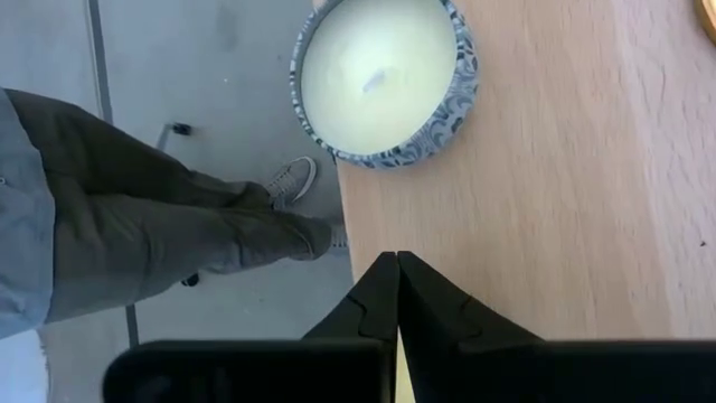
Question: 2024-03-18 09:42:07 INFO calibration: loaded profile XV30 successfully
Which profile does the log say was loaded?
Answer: The log says profile XV30 was loaded.

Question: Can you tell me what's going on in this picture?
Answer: A dark gripper points over a light wooden table holding a candle in a blue and white patterned bowl, while someone in dark trousers and sneakers stands on the grey floor beside it.

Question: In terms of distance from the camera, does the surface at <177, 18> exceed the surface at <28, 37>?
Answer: Nope.

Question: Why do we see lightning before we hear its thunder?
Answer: Light travels through air much faster than sound does.

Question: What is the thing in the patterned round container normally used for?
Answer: It is normally burned to give off a soft light and often a pleasant scent.

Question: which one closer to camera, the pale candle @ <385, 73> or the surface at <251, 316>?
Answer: The pale candle @ <385, 73>.

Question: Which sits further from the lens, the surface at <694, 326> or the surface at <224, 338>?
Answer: The surface at <224, 338>.

